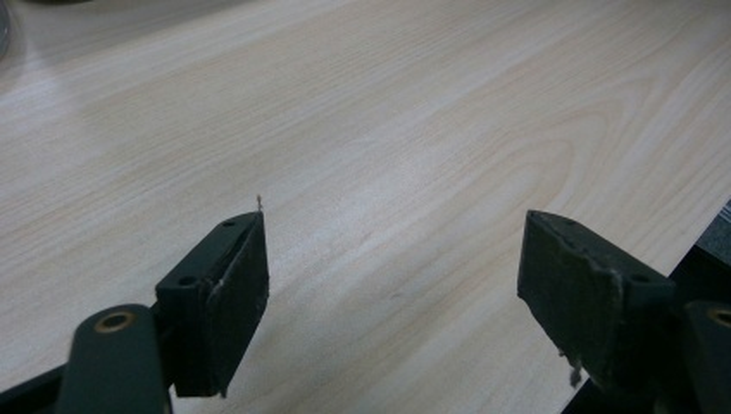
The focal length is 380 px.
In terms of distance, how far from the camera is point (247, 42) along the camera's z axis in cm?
17.3

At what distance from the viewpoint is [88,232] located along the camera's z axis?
12.2 cm

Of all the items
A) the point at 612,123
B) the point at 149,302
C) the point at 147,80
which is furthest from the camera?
the point at 612,123

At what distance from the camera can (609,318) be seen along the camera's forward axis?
0.210 ft

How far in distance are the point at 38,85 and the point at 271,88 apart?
8.9 centimetres

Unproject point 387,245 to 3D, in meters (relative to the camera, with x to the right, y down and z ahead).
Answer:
(0.008, 0.014, 0.134)

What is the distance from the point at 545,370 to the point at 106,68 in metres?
0.20

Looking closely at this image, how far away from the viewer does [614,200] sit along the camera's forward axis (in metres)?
0.16

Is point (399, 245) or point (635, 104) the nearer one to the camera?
point (399, 245)

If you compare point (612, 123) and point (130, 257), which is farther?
point (612, 123)

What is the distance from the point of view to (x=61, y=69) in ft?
0.50

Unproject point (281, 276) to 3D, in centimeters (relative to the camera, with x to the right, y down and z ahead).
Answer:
(-2.8, 2.3, 12.4)

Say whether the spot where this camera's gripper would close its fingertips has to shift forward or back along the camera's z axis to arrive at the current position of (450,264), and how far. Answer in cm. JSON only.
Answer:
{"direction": "forward", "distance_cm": 2.1}

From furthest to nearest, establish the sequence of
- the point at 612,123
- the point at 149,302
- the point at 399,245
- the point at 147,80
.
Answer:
1. the point at 612,123
2. the point at 147,80
3. the point at 399,245
4. the point at 149,302

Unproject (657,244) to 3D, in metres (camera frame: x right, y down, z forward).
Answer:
(0.119, 0.015, 0.151)

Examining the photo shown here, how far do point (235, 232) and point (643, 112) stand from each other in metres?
0.21

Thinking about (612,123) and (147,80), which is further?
(612,123)

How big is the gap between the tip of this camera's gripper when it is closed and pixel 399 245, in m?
0.02

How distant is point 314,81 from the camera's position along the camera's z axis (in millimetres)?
167

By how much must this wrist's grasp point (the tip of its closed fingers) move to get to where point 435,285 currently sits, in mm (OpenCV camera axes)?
(15, 20, 16)

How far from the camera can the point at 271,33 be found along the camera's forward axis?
17.8cm

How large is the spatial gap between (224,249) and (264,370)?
5.2 cm

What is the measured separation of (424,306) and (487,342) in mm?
23

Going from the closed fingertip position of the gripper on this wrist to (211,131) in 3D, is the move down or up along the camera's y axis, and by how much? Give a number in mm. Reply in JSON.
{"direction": "up", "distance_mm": 37}

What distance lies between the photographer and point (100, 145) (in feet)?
0.45

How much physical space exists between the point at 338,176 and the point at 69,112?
0.11 m

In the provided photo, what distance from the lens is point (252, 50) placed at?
0.561 feet
